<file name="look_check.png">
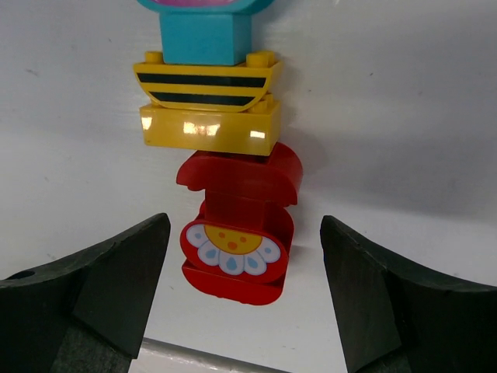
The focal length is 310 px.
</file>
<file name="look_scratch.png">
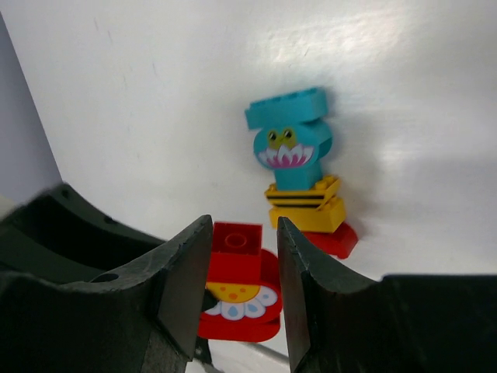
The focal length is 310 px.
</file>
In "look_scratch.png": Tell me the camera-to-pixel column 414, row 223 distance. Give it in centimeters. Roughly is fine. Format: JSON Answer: {"result_cm": 25}
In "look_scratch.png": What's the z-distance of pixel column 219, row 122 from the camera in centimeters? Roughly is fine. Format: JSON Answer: {"result_cm": 33}
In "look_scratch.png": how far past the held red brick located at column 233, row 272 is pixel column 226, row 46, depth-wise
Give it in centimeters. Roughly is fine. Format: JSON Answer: {"result_cm": 11}
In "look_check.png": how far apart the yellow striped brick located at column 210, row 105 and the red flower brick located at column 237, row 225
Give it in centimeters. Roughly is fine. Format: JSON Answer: {"result_cm": 6}
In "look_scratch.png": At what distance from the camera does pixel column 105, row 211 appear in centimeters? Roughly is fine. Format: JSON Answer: {"result_cm": 56}
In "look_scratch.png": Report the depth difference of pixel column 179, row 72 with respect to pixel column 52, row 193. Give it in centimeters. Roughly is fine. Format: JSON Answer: {"result_cm": 14}
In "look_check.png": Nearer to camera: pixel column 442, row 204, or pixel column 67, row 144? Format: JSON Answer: {"result": "pixel column 442, row 204"}
